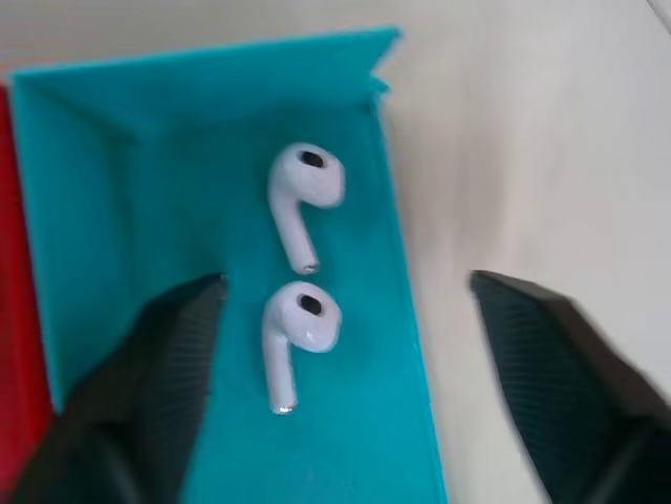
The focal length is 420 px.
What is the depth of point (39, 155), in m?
0.090
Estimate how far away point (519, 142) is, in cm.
14.4
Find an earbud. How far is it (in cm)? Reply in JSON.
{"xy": [301, 315], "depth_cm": 10.7}
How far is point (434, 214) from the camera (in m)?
0.138
